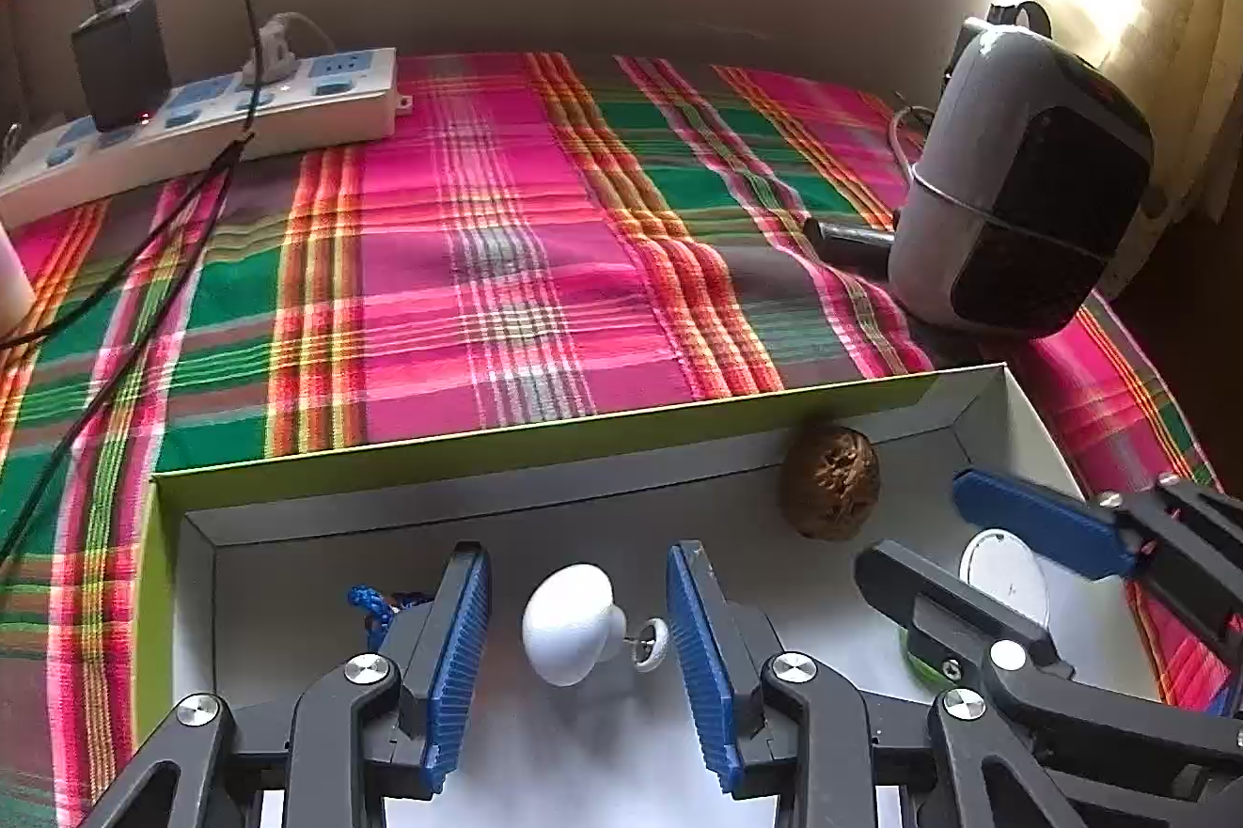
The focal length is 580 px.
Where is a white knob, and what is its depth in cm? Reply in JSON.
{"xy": [567, 632], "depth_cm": 10.5}
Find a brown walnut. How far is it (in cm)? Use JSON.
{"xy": [826, 491], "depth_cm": 13.1}
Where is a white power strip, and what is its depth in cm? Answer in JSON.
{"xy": [200, 133], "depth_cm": 21.0}
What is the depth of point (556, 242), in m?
0.21
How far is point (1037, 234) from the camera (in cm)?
15.9
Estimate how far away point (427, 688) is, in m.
0.07
